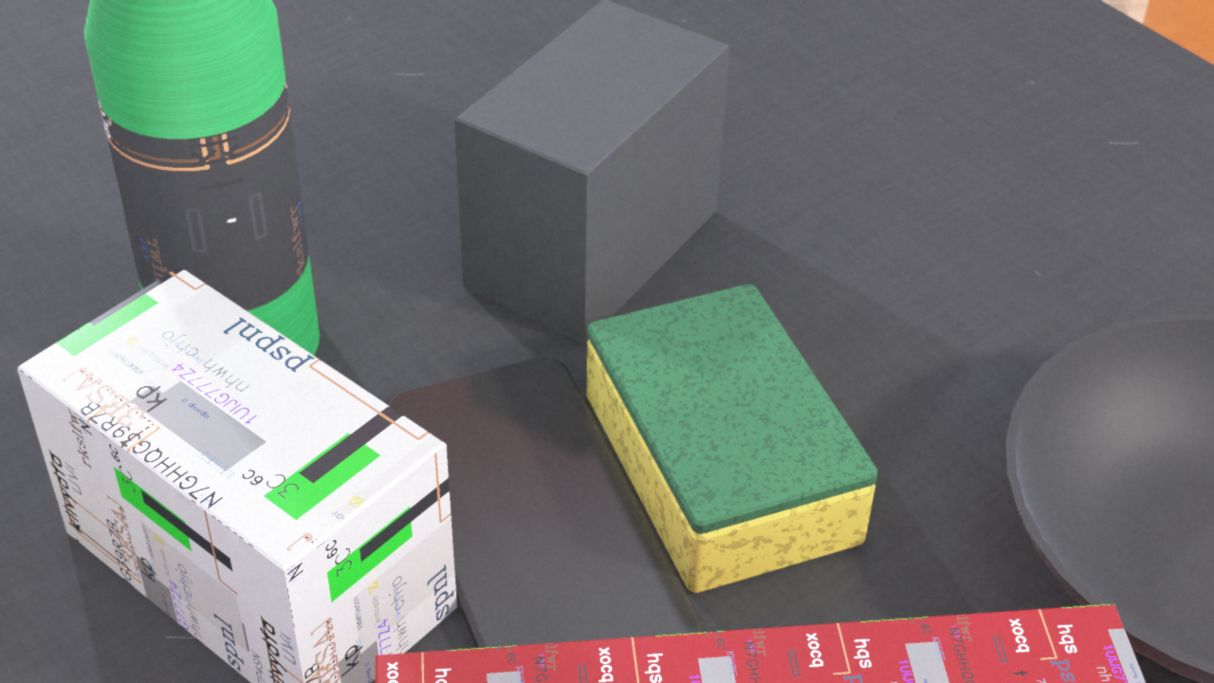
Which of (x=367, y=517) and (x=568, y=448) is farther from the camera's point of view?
(x=568, y=448)

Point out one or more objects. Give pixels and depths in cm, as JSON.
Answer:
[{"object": "phone", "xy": [543, 513], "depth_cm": 56.7}]

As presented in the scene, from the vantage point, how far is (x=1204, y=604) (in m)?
0.550

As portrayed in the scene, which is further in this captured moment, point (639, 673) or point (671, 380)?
point (671, 380)

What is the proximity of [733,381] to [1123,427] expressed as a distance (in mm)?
139

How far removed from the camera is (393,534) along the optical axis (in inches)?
19.52

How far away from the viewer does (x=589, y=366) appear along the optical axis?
0.603 meters

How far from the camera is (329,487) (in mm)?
482

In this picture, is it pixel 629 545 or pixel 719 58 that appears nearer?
pixel 629 545

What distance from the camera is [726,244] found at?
68.3cm

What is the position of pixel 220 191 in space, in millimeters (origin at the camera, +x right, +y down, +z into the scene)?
(-125, -49, 553)

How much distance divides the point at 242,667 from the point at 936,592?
222 mm

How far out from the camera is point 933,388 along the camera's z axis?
0.625m

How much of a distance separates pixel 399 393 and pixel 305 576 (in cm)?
14.5

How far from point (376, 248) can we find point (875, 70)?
0.249m

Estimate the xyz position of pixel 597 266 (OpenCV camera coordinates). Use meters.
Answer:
(-0.004, -0.027, 0.620)

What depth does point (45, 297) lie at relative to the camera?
2.141 feet

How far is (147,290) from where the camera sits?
540mm
